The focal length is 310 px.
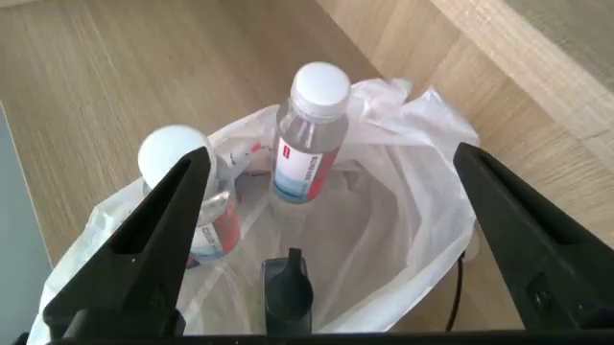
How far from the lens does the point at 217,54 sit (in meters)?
0.425

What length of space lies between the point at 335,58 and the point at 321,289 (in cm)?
31.0

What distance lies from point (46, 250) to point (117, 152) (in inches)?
4.58

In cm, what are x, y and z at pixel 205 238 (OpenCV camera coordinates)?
(-7.1, 4.8, 21.8)

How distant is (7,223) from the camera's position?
0.998ft

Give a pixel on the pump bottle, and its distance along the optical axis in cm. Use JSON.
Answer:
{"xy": [287, 287], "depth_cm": 19.7}

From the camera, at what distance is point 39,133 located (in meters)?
0.346

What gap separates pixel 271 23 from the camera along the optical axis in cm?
46.2

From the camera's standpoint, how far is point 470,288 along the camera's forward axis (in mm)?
352

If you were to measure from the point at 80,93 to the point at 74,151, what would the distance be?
0.080m

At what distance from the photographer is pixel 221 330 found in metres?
0.294

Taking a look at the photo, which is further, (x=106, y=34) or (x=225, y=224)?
(x=106, y=34)

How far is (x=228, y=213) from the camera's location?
0.225 metres

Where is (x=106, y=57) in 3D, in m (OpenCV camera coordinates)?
(-0.258, -0.144, 0.399)

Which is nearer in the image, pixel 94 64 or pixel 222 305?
pixel 222 305

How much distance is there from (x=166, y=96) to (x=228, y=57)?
99mm

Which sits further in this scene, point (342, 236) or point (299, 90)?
point (342, 236)

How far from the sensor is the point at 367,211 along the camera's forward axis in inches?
14.85

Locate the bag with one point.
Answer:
(421,164)
